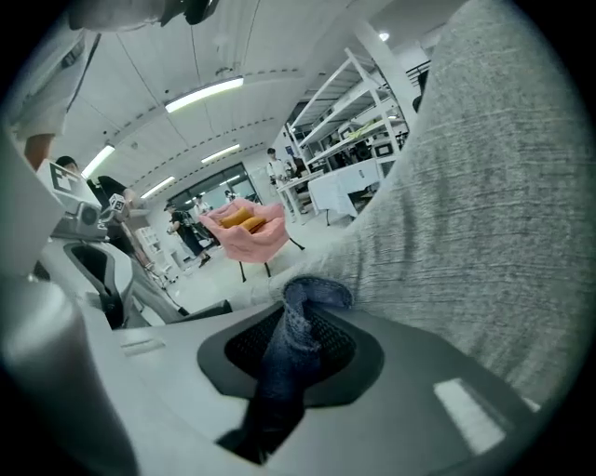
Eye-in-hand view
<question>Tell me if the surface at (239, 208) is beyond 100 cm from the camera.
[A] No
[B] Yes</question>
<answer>B</answer>
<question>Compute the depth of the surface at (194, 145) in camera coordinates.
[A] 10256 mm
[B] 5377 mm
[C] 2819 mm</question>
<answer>C</answer>
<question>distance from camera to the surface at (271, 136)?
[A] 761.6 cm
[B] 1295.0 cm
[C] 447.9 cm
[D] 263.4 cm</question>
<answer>C</answer>
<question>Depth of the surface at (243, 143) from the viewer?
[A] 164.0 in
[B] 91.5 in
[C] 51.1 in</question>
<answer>A</answer>
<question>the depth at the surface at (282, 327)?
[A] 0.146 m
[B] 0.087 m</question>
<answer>B</answer>
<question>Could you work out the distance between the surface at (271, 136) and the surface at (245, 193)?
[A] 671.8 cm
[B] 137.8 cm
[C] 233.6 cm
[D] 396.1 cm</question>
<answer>C</answer>
